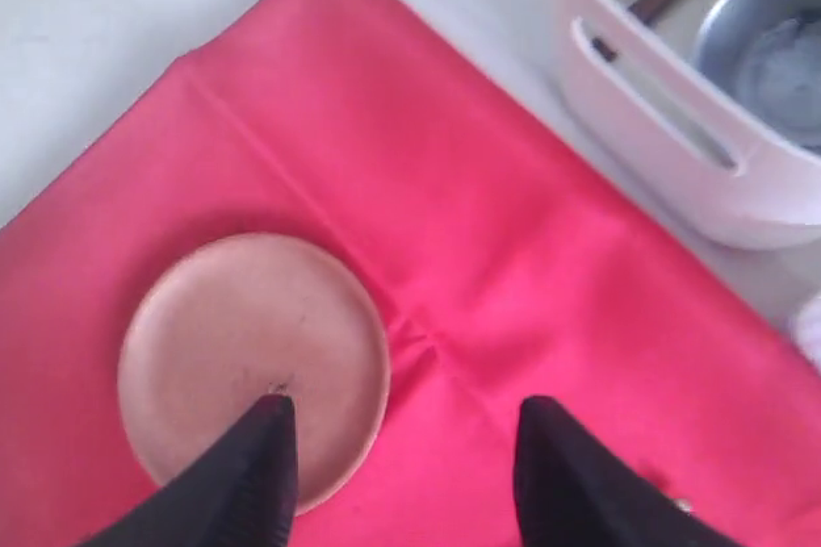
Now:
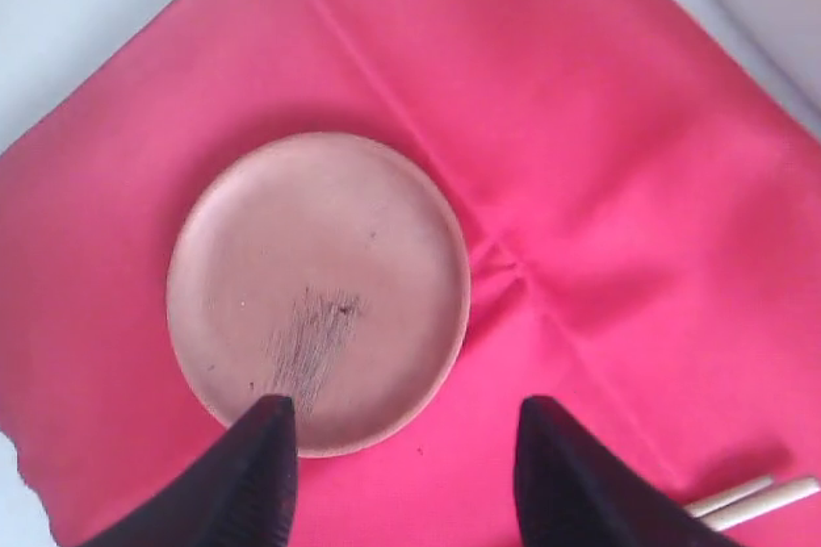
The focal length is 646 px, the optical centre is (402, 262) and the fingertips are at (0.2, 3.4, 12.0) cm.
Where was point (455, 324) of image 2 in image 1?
[378, 392]
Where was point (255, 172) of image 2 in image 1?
[193, 271]
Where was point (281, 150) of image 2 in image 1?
[215, 251]
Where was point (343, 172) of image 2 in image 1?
[272, 267]
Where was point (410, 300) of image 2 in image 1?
[338, 374]
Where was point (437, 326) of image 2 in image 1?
[362, 395]
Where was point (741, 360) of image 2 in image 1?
[617, 406]
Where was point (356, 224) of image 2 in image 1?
[287, 310]
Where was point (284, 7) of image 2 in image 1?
[209, 126]
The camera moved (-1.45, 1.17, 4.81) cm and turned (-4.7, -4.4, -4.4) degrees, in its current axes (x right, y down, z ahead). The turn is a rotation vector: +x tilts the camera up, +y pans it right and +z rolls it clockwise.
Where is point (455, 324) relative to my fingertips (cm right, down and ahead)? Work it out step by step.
Match in image 1: (378, 392)
Lens distortion: small
Corrected for the turn = (378, 392) rotated by (4.7, 4.4, 4.4) degrees = (420, 337)
Parallax in x = 420 - 455 = -35 px
Pixels from centre = 420 - 402 = 18 px
Depth = (focal length · move right - pixels from centre · move ahead) / parallax = (646 · (-1.45) - 18 · 4.81) / (-35) = (-936.7 - 86.58) / (-35) = -1023.28 / (-35) = 29.2 cm
Right of the camera = (x - centre x) · depth / focal length = (455 - 402) · 29.2 / 646 = 2.4 cm
Down from the camera = (y - centre y) · depth / focal length = (324 - 262) · 29.2 / 646 = 2.8 cm
From the fingertips = (right, down, depth) - fingertips = (2.4, 2.8, 29.2) - (0.2, 3.4, 12.0) = (2.2, -0.6, 17.2) cm
Between the fingers? no
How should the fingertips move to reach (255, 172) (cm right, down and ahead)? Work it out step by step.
Match in image 1: (193, 271)
Lens distortion: small
Corrected for the turn = (193, 271) rotated by (4.7, 4.4, 4.4) degrees = (248, 204)
Parallax in y = 204 - 172 = 32 px
Pixels from centre = 204 - 262 = -58 px
Depth = (focal length · move down - pixels from centre · move ahead) / parallax = (646 · 1.17 - (-58) · 4.81) / 32 = (755.82 - (-278.98)) / 32 = 1034.8 / 32 = 32.3 cm
Right of the camera = (x - centre x) · depth / focal length = (255 - 402) · 32.3 / 646 = -7.3 cm
Down from the camera = (y - centre y) · depth / focal length = (172 - 262) · 32.3 / 646 = -4.5 cm
From the fingertips = (right, down, depth) - fingertips = (-7.3, -4.5, 32.3) - (0.2, 3.4, 12.0) = (-7.5, -7.9, 20.3) cm
Between the fingers? no
